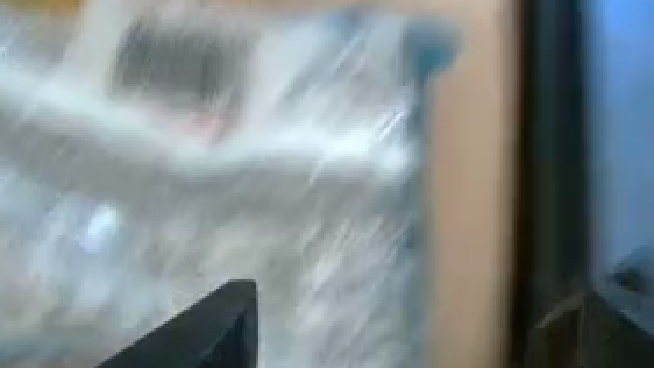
Q: Which has the larger distance to the camera, the spot at column 91, row 259 or the spot at column 375, row 147?
A: The spot at column 375, row 147.
Q: Which has the larger distance to the camera, the spot at column 340, row 108 or the spot at column 103, row 264?
A: The spot at column 340, row 108.
Q: the depth at the spot at column 133, row 194? Roughly is fine.
A: 170 mm.
